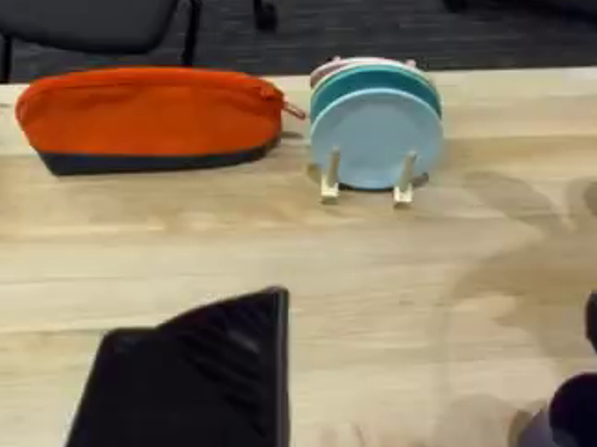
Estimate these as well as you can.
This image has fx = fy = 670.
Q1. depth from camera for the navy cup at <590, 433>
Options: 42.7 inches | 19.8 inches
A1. 19.8 inches

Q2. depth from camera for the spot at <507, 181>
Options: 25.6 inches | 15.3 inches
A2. 25.6 inches

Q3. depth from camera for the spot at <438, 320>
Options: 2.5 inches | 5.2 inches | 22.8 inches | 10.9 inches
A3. 22.8 inches

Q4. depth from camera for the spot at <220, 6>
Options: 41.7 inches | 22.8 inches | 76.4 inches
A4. 76.4 inches

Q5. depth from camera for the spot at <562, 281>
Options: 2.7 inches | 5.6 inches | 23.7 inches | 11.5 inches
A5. 23.7 inches

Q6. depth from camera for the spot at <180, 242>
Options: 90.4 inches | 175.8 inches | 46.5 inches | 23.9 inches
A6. 23.9 inches

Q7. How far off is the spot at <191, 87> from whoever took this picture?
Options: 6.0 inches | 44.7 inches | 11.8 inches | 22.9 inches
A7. 22.9 inches

